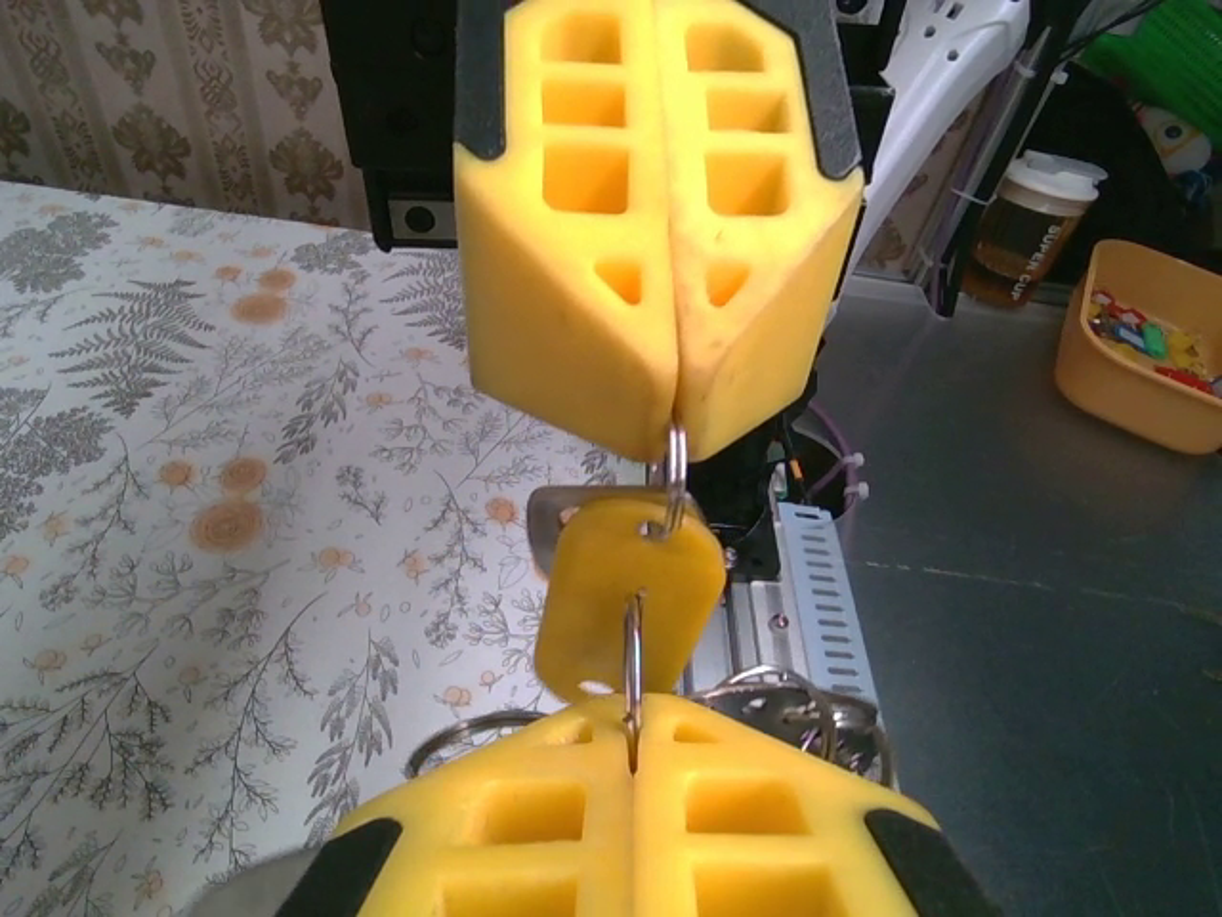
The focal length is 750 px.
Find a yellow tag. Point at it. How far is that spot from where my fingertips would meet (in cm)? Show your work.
Where the fingertips would meet: at (631, 732), depth: about 9.4 cm
Yellow tag: at (608, 562), depth: about 9.4 cm
Forward = object depth - fingertip depth = 9.4 - 9.4 = 0.0 cm
Right of the fingertips: about -0.3 cm
Down from the fingertips: about -2.1 cm
Distance = sqrt(forward^2 + right^2 + down^2) = sqrt(0.0^2 + (-0.3)^2 + (-2.1)^2) = 2.1 cm
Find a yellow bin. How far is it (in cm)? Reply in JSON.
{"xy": [1177, 295], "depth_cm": 75.6}
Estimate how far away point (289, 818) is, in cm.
33.8
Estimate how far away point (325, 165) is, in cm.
70.4
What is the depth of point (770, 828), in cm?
7.3
